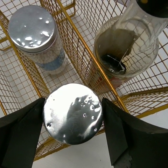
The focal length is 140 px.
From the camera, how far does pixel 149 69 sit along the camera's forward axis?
1.140 feet

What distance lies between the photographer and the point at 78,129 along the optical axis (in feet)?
0.40

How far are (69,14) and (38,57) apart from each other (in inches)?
9.00

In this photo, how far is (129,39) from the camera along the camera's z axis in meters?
0.11

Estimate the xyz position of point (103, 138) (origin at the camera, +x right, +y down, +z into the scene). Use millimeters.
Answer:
(46, 127, 321)

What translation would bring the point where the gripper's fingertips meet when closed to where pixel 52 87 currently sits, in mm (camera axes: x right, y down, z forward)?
(-66, -9, 185)

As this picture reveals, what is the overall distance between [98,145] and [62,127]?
0.750 feet

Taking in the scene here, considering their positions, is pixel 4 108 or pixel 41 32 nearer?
pixel 41 32

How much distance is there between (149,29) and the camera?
0.09 metres

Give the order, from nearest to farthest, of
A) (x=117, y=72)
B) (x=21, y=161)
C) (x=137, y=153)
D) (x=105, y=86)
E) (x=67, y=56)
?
(x=137, y=153)
(x=21, y=161)
(x=117, y=72)
(x=105, y=86)
(x=67, y=56)

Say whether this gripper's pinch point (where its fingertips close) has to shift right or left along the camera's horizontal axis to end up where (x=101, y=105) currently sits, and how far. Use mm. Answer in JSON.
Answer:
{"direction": "right", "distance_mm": 28}

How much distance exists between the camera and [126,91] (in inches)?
13.32

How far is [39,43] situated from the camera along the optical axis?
161 mm

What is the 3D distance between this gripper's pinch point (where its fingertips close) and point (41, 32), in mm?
90

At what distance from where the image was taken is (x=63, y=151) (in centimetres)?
31.5

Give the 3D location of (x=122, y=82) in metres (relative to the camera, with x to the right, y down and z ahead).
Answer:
(0.048, -0.002, 0.172)

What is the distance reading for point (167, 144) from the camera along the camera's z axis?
0.05 meters

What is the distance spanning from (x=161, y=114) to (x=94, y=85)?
8.21 inches

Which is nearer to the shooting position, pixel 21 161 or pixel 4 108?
pixel 21 161

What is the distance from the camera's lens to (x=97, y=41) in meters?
0.15

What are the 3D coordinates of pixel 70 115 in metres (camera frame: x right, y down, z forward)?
(-0.013, 0.029, 0.124)

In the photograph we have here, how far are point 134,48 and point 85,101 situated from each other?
63 mm

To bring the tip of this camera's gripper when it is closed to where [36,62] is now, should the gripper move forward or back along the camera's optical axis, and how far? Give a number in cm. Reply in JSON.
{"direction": "forward", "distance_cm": 6.4}

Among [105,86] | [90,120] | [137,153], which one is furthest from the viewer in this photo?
[105,86]

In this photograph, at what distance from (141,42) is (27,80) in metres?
0.29

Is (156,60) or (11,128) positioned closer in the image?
(11,128)

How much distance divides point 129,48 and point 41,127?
111 mm
